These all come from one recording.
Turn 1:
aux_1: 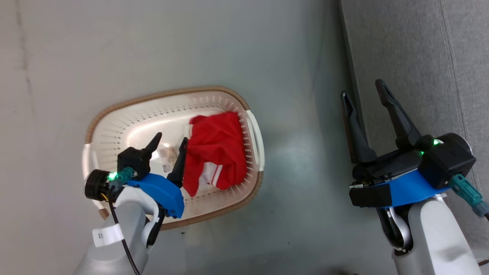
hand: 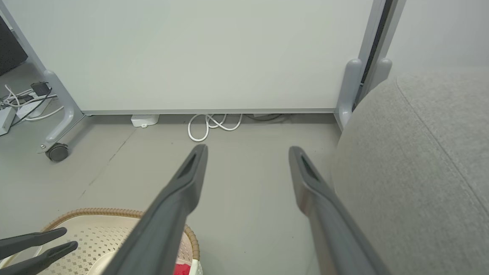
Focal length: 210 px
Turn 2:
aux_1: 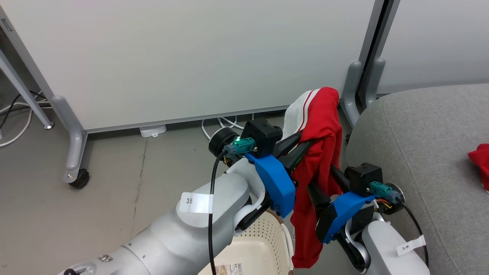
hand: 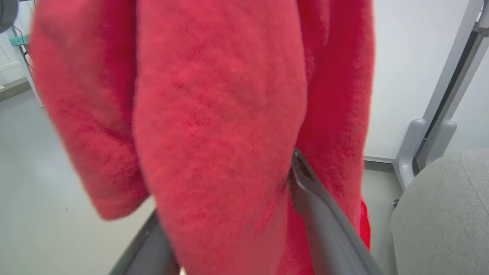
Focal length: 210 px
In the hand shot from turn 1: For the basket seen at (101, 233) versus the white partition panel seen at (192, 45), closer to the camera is the basket.
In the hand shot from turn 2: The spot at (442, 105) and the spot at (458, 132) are 109 millimeters apart.
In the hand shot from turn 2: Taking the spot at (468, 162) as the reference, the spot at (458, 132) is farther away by 253 millimeters.
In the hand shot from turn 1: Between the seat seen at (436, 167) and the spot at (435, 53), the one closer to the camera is the seat seen at (436, 167).
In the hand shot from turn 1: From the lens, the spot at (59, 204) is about 568 millimeters away.
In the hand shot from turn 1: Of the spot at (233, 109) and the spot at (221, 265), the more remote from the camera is the spot at (233, 109).
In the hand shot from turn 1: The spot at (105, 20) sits 548 millimeters from the camera.
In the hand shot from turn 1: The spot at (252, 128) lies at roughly 745 millimeters from the camera.
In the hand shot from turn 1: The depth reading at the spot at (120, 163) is 669 millimeters.
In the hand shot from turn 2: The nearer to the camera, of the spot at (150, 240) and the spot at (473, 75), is the spot at (150, 240).
